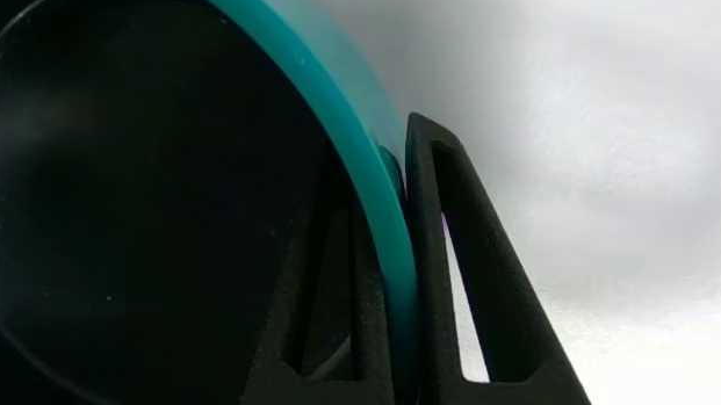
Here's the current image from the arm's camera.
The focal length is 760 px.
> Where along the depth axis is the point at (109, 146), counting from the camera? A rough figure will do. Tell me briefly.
Its depth is about 5 in.
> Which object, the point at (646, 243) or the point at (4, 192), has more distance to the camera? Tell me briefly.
the point at (646, 243)
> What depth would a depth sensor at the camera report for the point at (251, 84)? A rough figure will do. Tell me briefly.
About 5 in from the camera.
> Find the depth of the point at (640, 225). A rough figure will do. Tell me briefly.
I'd say 8 in.
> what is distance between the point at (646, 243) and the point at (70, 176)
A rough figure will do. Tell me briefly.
Estimated: 6 in.
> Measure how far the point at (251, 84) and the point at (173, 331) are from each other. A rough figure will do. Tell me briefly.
2 in
